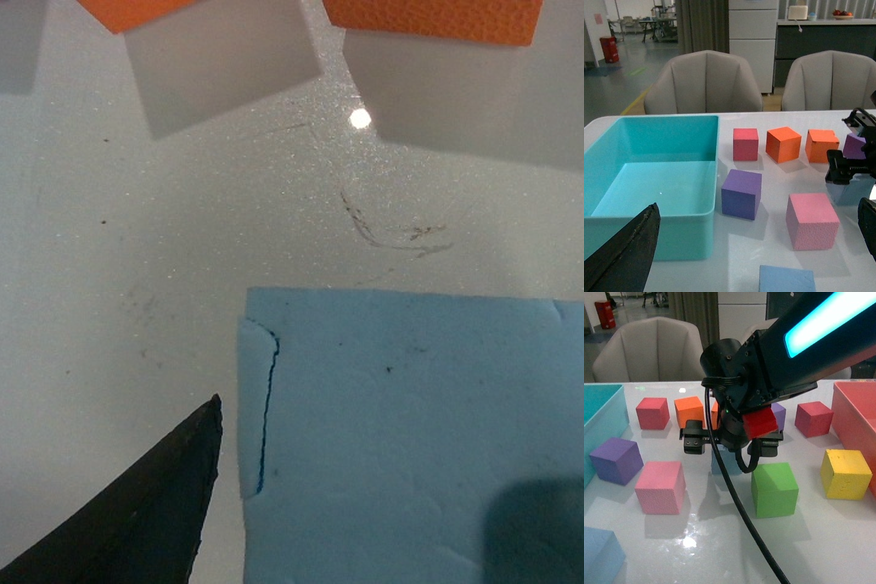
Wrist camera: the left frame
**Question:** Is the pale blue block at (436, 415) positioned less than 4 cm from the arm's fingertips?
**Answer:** yes

